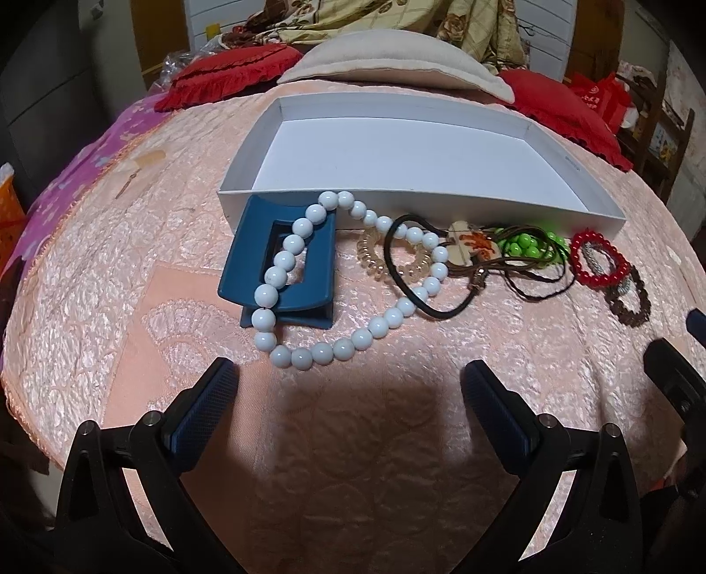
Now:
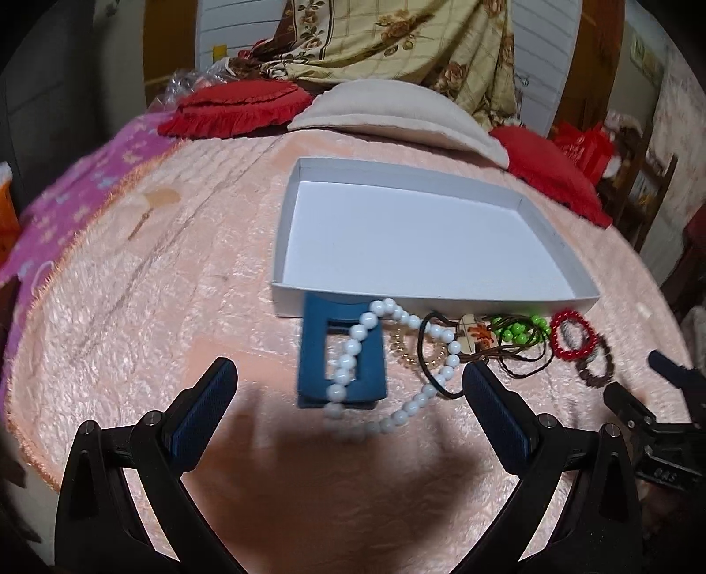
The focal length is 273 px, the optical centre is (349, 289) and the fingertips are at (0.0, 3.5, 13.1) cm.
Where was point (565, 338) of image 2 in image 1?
[589, 263]
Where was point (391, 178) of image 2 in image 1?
[382, 107]
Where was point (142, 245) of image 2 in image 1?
[126, 199]
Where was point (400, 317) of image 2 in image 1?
[364, 216]
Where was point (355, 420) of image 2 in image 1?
[303, 341]
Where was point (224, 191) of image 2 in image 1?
[204, 138]
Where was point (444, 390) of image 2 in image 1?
[426, 307]
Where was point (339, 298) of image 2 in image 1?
[290, 200]
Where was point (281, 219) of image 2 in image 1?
[246, 143]
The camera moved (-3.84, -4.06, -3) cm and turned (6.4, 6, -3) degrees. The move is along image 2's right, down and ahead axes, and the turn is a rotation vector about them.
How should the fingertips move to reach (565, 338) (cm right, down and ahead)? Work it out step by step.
Match in image 1: (589, 263)
Lens distortion: too large to triangulate
Depth: about 20.3 cm
Right of the camera: about 21.4 cm
Down from the camera: about 4.9 cm
From the fingertips = (right, down, depth) - fingertips = (21.4, 4.9, 20.3) - (0.0, 3.5, 13.1) = (21.4, 1.4, 7.2) cm
Would closing now pinch that exact spot? no
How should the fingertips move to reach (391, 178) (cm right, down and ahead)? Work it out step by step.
Match in image 1: (382, 107)
Lens distortion: too large to triangulate
Depth: about 32.5 cm
Right of the camera: about 5.4 cm
Down from the camera: about -14.2 cm
From the fingertips = (right, down, depth) - fingertips = (5.4, -14.2, 32.5) - (0.0, 3.5, 13.1) = (5.4, -17.7, 19.4) cm
Would closing now pinch that exact spot? no
